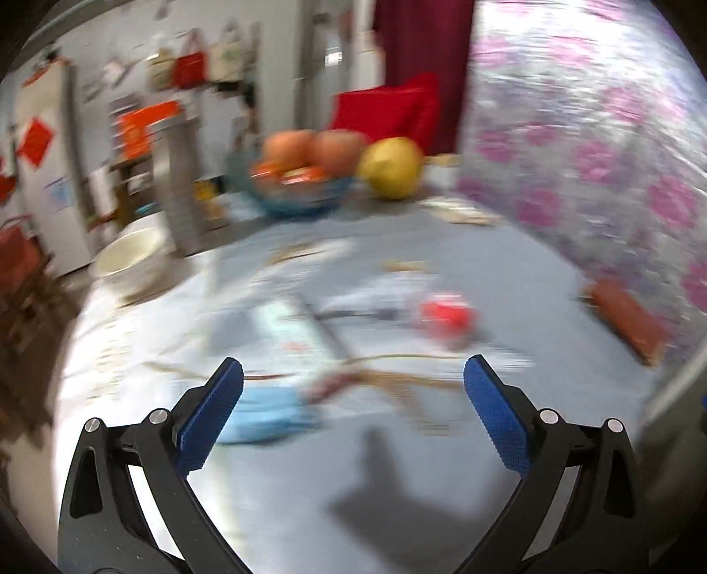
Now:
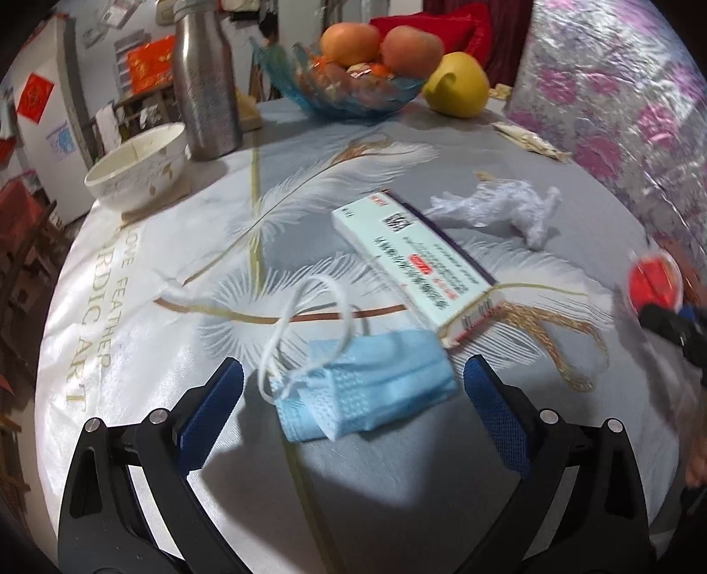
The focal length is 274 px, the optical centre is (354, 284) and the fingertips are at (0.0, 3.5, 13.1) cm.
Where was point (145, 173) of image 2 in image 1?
[138, 272]
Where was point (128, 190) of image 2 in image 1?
[126, 282]
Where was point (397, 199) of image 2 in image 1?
[302, 298]
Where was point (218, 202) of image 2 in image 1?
[189, 297]
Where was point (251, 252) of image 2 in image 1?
[206, 336]
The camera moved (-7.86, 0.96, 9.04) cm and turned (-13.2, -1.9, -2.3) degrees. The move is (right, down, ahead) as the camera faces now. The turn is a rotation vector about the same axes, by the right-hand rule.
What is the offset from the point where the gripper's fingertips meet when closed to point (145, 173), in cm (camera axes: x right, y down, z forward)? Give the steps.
In image 1: (138, 272)
Lens distortion: too large to triangulate
Depth by eye ~ 17.0 cm
Right of the camera ~ -18.0 cm
Down from the camera ~ -9.6 cm
From the fingertips = (right, down, depth) - fingertips = (-18.0, -9.6, 17.0) - (0.0, 3.5, 13.1) = (-18.0, -13.1, 3.9) cm
Is that point where the fingertips would close? no
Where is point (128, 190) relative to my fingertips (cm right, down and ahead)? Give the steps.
In image 1: (126, 282)
Lens distortion: too large to triangulate
Depth by eye ~ 16.9 cm
Right of the camera ~ -20.0 cm
Down from the camera ~ -8.4 cm
From the fingertips = (right, down, depth) - fingertips = (-20.0, -8.4, 16.9) - (0.0, 3.5, 13.1) = (-20.0, -11.9, 3.8) cm
Is that point where the fingertips would close? no
